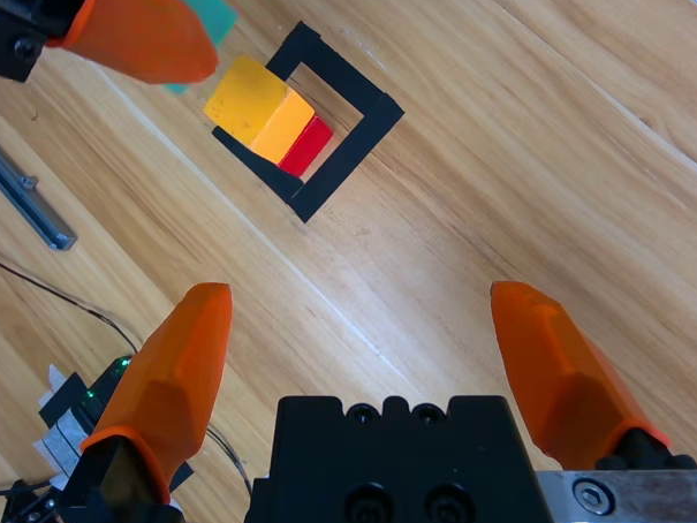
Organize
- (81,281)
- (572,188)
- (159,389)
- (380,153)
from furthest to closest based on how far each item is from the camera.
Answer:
(81,281) → (380,153) → (572,188) → (159,389)

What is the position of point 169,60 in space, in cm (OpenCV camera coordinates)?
(-6.0, -6.8, 15.3)

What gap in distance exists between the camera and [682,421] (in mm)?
270

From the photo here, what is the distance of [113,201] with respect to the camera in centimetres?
36.1

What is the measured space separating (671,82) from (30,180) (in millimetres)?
470

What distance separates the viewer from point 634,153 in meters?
0.274

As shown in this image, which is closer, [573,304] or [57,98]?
[573,304]

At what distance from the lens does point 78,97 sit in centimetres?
36.7

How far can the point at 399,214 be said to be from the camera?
30.8 cm

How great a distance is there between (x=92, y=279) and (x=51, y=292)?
45mm

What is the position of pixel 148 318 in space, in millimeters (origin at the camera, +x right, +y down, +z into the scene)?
(-159, 45, 355)

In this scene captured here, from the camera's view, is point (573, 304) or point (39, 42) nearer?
point (39, 42)

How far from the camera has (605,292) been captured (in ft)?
0.915

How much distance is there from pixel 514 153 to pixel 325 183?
12.7 cm

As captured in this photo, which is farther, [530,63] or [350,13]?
[350,13]

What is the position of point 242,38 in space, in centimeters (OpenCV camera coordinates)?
(-7.8, -16.4, 33.3)

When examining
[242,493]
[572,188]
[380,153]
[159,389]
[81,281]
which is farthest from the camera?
[81,281]

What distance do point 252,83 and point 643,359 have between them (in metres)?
0.282

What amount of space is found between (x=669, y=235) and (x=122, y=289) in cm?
38.8

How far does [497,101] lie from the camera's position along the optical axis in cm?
29.2

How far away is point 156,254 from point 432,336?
22.1 cm

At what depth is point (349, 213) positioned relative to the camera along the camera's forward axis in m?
0.316

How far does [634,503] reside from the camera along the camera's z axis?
0.230 ft
